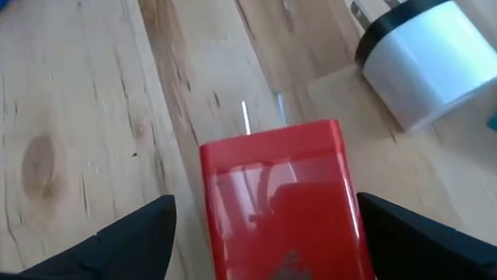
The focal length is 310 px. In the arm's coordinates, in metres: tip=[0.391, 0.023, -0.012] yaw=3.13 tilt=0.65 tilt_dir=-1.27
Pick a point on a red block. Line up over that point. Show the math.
Red block: pixel (289, 220)
Spot straight below the gripper: (272, 205)
Gap right in the picture ~ 0.009 m
Gap up in the picture ~ -0.007 m
Picture right, in the arm's axes = (cos(yaw), sin(yaw)) = (cos(3.13), sin(3.13)) = (-1.000, 0.012)
Picture up, in the arm's axes = (-sin(yaw), cos(yaw)) = (-0.012, -1.000)
Move = gap right * picture right + gap up * picture up = 0.009 * (-1.000, 0.012) + (-0.007) * (-0.012, -1.000) = (-0.009, 0.007) m
New position = tip + move = (0.391, 0.023) + (-0.009, 0.007) = (0.382, 0.030) m
Distance to move = sqrt((-0.009)**2 + 0.007**2) = 0.011 m
Lined up already (within 0.02 m)? 0.011 < 0.02, so yes
